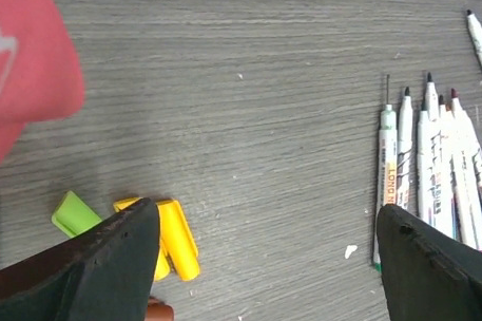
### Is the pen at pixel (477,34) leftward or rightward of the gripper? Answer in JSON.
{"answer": "right"}

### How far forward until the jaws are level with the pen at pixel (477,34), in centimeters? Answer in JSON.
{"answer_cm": 19.9}

